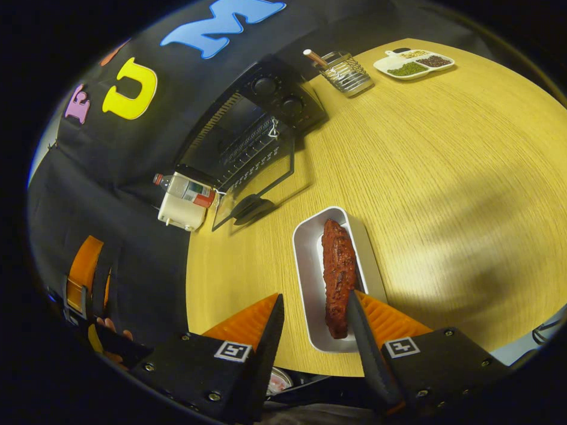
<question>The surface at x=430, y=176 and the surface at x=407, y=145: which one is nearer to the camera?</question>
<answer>The surface at x=430, y=176 sits closer.</answer>
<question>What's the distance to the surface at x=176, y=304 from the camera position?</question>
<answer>I'd say 0.890 metres.</answer>
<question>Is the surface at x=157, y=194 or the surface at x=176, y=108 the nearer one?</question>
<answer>Closer: the surface at x=176, y=108</answer>
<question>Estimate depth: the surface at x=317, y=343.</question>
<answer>I'd say 0.147 metres.</answer>
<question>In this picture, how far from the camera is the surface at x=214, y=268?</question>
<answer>0.468 metres.</answer>
